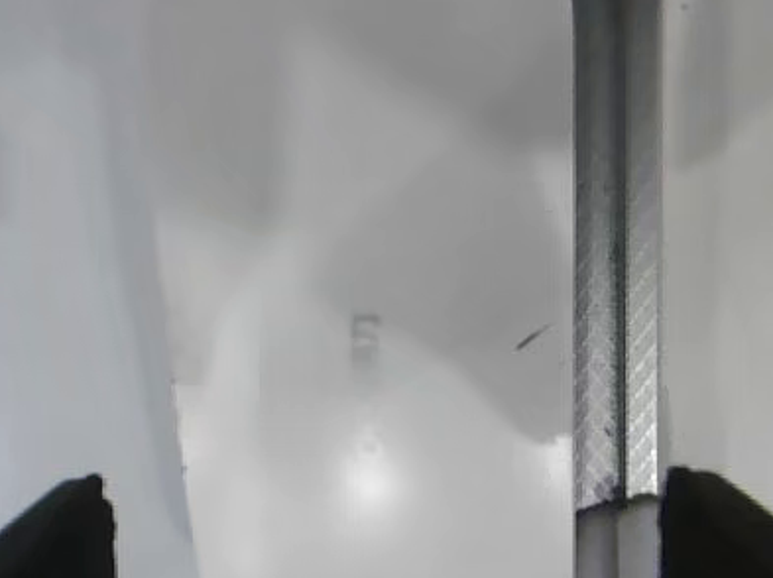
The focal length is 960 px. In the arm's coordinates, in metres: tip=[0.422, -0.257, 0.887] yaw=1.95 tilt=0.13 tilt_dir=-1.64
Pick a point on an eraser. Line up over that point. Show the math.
Eraser: pixel (370, 311)
Where the gripper would land: (400, 425)
Error right in the image ≈ -0.006 m
Error up in the image ≈ 0.018 m
Image right, in the arm's axes = (cos(yaw), sin(yaw)) = (cos(1.95), sin(1.95)) = (-0.370, 0.929)
Image up, in the arm's axes = (-sin(yaw), cos(yaw)) = (-0.929, -0.370)
Move = error right × image right + error up × image up = -0.006 × (-0.370, 0.929) + 0.018 × (-0.929, -0.370) = (-0.015, -0.012) m
Goal = tip + move = (0.422, -0.257) + (-0.015, -0.012) = (0.407, -0.269) m
Length of the move = √((-0.015)² + (-0.012)²) = 0.019 m
Lined up before moving (within 0.02 m)? 0.019 < 0.02, so yes
